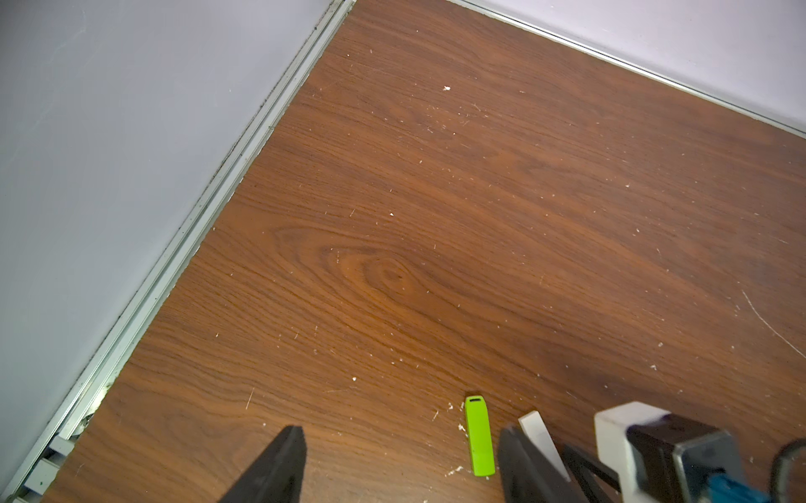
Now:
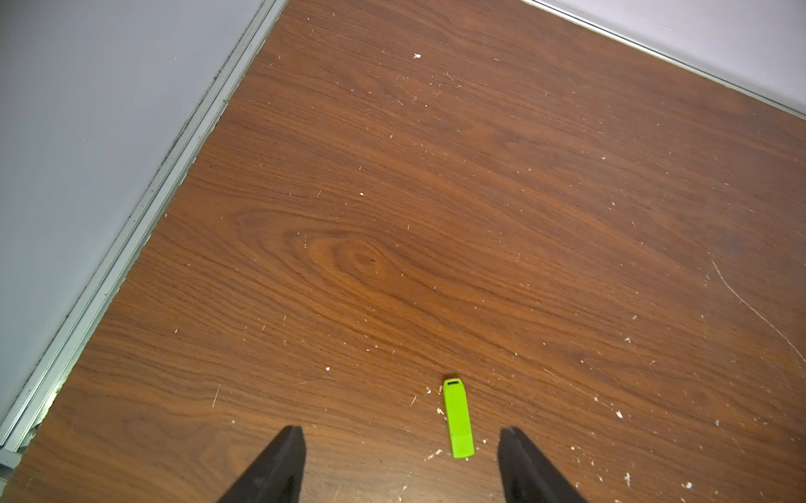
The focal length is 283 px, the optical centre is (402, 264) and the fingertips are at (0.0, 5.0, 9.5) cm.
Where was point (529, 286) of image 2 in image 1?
[552, 308]
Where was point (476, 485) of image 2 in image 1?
out of view
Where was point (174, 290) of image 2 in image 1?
[217, 297]
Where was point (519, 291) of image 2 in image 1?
[542, 312]
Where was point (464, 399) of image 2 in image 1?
[486, 417]
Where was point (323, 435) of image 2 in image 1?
[347, 443]
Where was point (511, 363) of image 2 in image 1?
[534, 384]
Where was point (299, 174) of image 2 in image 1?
[334, 195]
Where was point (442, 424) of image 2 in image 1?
[463, 441]
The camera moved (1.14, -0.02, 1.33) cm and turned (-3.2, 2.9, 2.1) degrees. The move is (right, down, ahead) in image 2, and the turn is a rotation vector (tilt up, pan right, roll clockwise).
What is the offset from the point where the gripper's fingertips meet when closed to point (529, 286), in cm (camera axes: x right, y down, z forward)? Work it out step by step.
Match in image 1: (552, 308)
Lens distortion: small
With the camera's turn undone = (552, 308) rotated by (3.2, -2.9, -2.1) degrees = (534, 286)
Disparity in x = 534 − 529 = 5 px, too small to triangulate
Depth by eye ≈ 27.7 cm
Right of the camera ≈ 12.4 cm
Down from the camera ≈ 1.9 cm
From the fingertips = (right, down, depth) − fingertips = (12.4, 1.9, 27.7) − (0.0, 5.0, 9.5) = (12.4, -3.1, 18.2) cm
Is that point where the fingertips would close? no
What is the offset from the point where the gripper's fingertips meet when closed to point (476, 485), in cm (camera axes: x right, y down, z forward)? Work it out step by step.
Match in image 1: out of view, so can't triangulate
Depth by eye ≈ 23.3 cm
Right of the camera ≈ 6.1 cm
Down from the camera ≈ 17.0 cm
From the fingertips = (right, down, depth) − fingertips = (6.1, 17.0, 23.3) − (0.0, 5.0, 9.5) = (6.1, 12.0, 13.8) cm
Is that point where the fingertips would close? no
